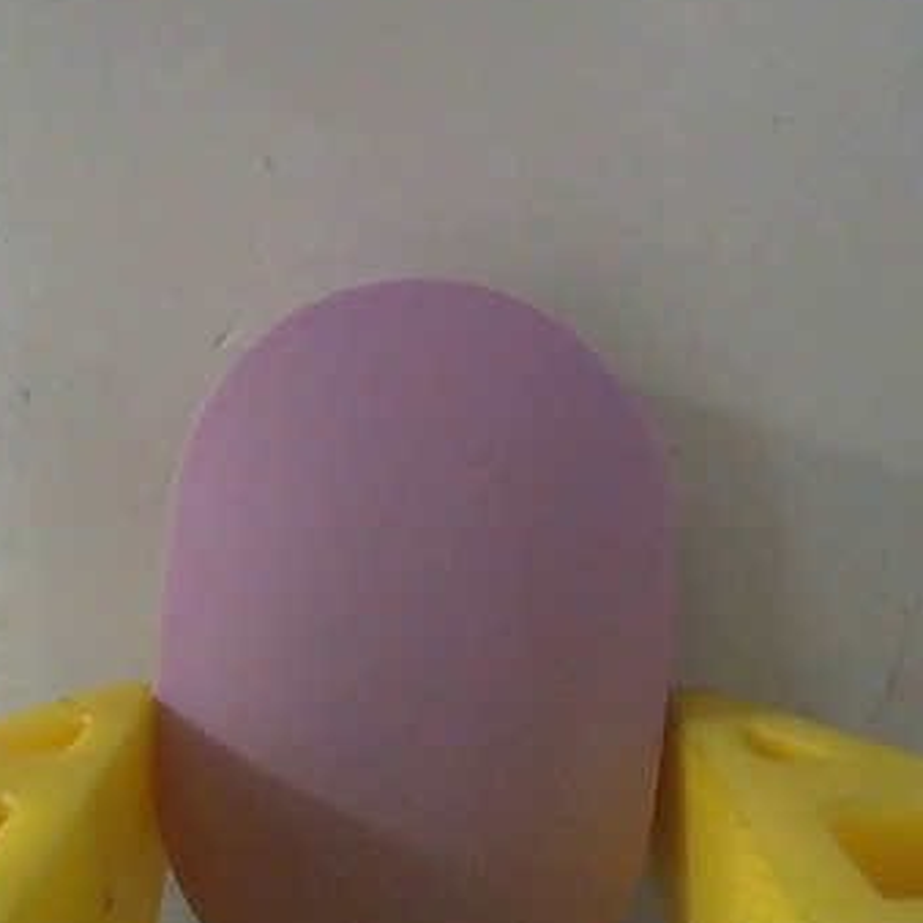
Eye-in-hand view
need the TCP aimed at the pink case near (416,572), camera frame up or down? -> up
